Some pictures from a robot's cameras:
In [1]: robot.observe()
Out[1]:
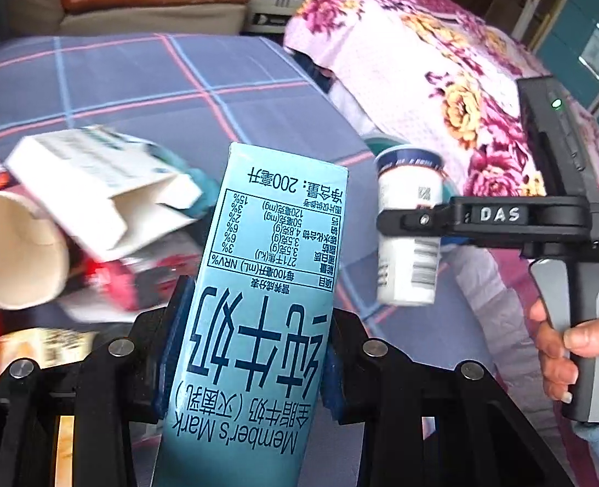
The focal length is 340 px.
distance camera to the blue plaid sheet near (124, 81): 33 cm
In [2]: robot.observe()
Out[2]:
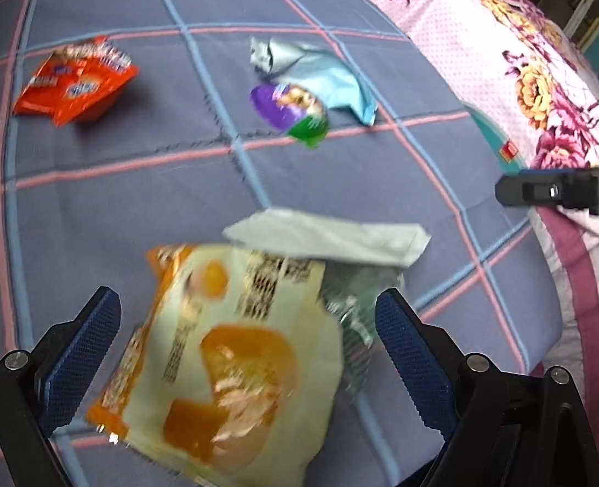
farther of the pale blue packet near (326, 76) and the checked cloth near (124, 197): The pale blue packet
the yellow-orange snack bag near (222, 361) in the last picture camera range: 13 cm
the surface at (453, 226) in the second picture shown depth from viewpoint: 28 cm
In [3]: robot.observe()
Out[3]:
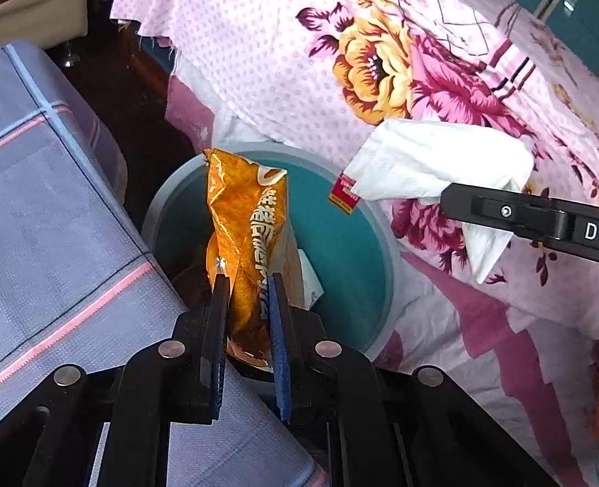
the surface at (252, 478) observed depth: 15 cm
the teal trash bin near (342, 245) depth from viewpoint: 38 cm
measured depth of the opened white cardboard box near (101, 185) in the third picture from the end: 15 cm
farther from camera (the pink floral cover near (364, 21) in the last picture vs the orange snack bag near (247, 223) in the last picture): The pink floral cover
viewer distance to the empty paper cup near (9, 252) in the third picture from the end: 16 cm
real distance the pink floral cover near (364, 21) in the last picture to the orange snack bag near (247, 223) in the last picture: 26 cm
